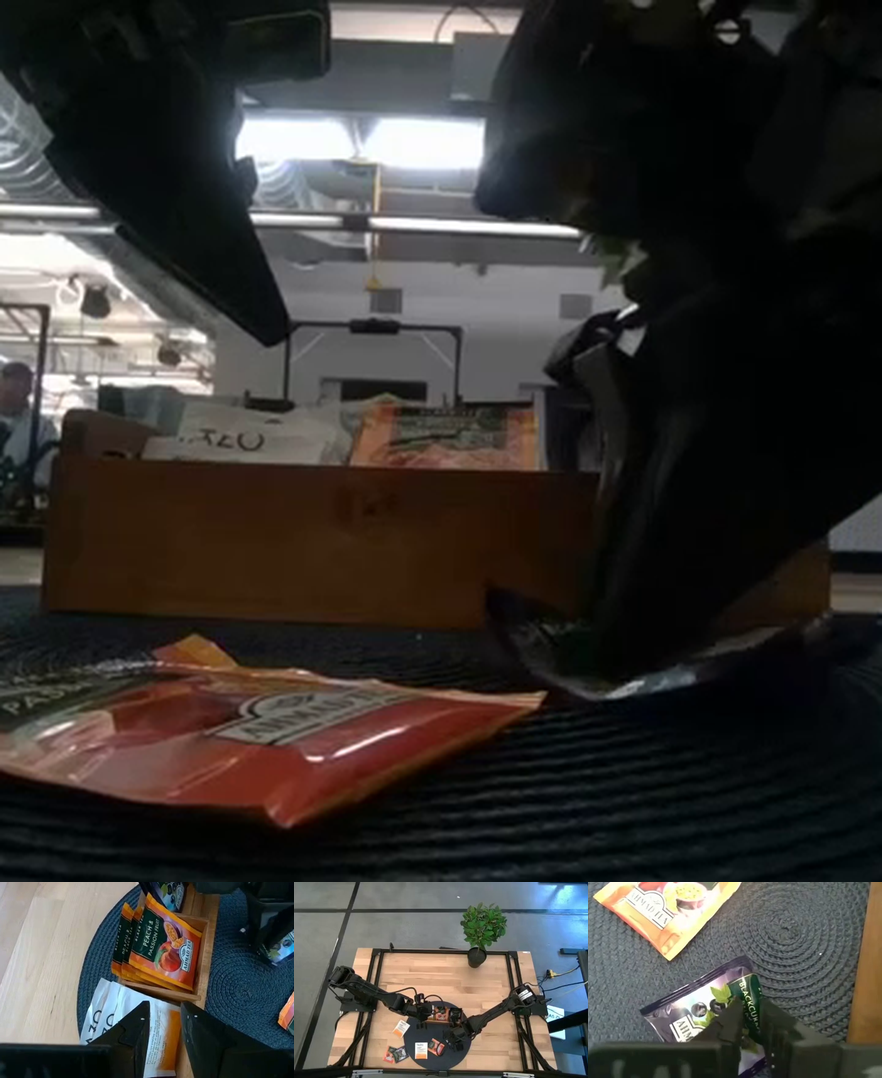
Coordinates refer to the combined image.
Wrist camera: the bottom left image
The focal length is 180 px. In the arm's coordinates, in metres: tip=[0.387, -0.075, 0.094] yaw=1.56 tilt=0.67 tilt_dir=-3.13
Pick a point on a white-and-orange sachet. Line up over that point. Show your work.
White-and-orange sachet: at (156, 1044)
Going straight down, the gripper lands at: (157, 1018)
Offset right in the picture ≈ -0.001 m
Offset up in the picture ≈ -0.021 m
Picture right, in the arm's axes = (cos(yaw), sin(yaw)) = (cos(1.56), sin(1.56)) = (0.011, 1.000)
Picture up, in the arm's axes = (-sin(yaw), cos(yaw)) = (-1.000, 0.011)
Move = offset right · picture right + offset up · picture up = -0.001 · (0.011, 1.000) + (-0.021) · (-1.000, 0.011) = (0.021, -0.001) m
Goal = tip + move = (0.387, -0.075) + (0.021, -0.001) = (0.408, -0.076) m
Distance to move = √(0.021² + (-0.001)²) = 0.021 m
Lined up already (within 0.02 m)? 0.021 ≥ 0.02, so no
